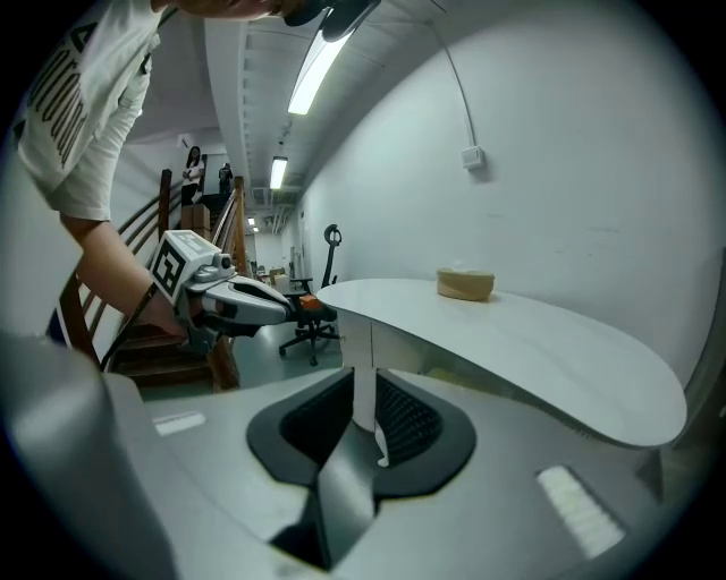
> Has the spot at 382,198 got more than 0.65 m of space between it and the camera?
Yes.
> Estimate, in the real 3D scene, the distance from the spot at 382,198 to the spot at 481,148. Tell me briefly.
Roughly 0.76 m.
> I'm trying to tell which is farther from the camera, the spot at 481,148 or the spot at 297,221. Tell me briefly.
Probably the spot at 297,221.
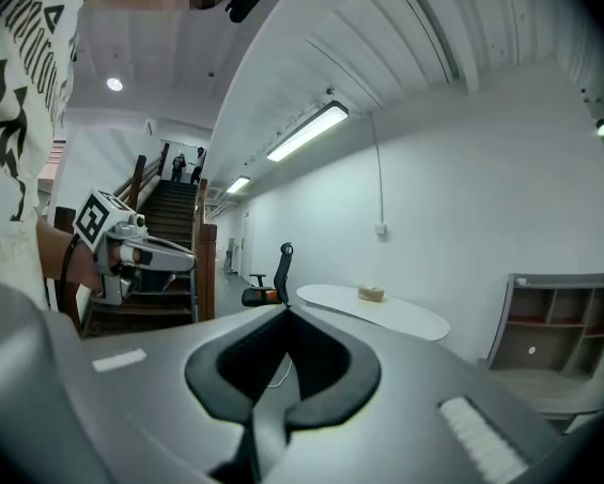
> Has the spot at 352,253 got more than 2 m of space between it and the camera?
No.
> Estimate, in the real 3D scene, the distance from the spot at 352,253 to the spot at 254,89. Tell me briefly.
Roughly 1.75 m.
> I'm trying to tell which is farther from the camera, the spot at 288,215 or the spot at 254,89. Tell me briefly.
Probably the spot at 288,215.
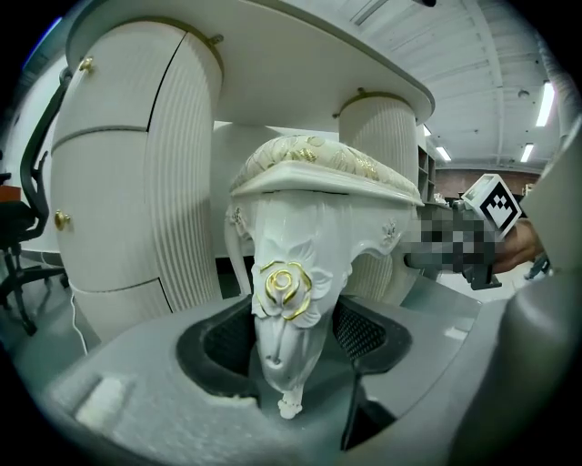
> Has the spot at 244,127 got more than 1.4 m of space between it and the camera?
No.
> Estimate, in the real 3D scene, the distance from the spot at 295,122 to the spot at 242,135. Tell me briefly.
Roughly 0.26 m.
